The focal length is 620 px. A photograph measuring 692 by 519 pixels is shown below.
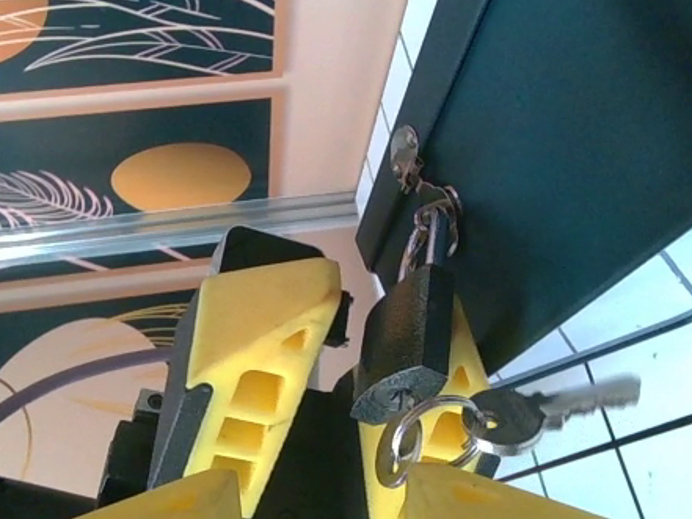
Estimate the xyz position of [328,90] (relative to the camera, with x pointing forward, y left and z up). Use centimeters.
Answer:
(68.5, 2.0, 18.6)

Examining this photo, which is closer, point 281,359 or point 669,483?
point 281,359

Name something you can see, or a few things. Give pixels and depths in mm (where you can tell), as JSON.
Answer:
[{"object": "padlock", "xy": [405, 339], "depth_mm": 131}, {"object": "key", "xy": [543, 413]}, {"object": "dark box", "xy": [623, 94]}]

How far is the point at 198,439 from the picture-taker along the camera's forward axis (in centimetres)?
13.5

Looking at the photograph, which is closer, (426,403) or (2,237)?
(426,403)

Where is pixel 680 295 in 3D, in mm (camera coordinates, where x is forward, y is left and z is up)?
(275, -144, -16)

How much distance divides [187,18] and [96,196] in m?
0.315

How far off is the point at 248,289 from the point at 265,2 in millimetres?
500

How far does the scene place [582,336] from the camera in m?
0.353

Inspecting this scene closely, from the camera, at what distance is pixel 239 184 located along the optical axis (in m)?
0.832

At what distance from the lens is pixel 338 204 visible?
89.7 cm

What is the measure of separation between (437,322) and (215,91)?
0.591 metres

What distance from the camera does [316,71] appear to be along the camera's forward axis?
0.660 meters

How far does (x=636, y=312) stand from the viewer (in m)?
0.306

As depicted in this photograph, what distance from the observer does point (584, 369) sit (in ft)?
1.165

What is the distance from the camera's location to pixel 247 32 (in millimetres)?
602

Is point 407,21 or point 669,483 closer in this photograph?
point 669,483

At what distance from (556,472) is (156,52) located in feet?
1.663
